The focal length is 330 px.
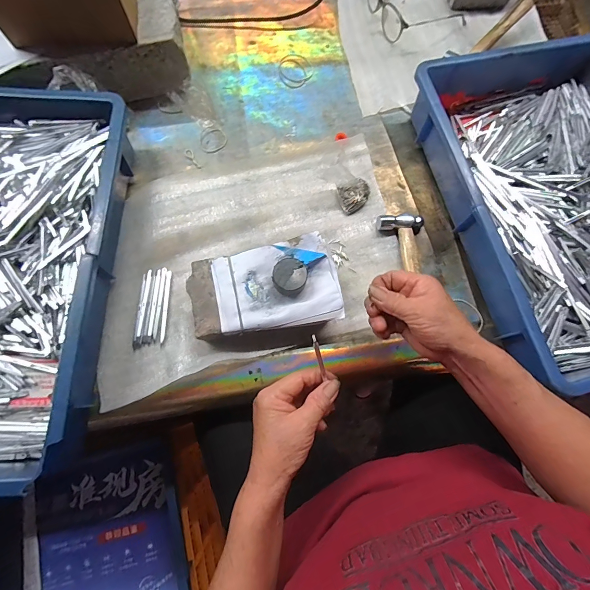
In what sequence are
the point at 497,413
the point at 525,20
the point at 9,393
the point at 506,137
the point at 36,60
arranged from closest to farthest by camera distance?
1. the point at 497,413
2. the point at 9,393
3. the point at 36,60
4. the point at 506,137
5. the point at 525,20

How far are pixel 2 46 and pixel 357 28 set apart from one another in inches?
19.07

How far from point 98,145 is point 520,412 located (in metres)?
0.535

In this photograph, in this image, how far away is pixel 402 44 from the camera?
53.0 centimetres

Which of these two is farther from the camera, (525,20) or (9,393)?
(525,20)

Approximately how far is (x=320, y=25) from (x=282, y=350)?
51.6 cm

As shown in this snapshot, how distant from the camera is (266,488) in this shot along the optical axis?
0.908ft

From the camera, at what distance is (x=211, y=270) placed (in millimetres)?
378

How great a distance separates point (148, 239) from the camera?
16.10 inches

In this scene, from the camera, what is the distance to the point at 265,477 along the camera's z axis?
0.916 ft

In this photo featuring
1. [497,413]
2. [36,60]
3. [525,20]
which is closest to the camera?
[497,413]

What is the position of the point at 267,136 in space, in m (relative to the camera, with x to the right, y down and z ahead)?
(-0.040, -0.227, 0.477)

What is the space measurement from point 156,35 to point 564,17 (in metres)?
0.850

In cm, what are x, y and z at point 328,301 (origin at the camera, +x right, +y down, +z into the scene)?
(3.8, 0.7, 37.5)

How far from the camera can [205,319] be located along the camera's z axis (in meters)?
0.364

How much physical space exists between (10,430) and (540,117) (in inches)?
30.20

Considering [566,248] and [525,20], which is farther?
[525,20]

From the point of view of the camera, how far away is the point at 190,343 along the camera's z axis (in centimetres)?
38.7

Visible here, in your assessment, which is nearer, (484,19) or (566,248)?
(566,248)

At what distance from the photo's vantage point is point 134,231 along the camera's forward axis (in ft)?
1.343

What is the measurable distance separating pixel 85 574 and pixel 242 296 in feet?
1.788

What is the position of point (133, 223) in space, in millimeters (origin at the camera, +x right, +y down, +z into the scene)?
(-201, -89, 414)

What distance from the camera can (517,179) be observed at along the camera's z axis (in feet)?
1.449
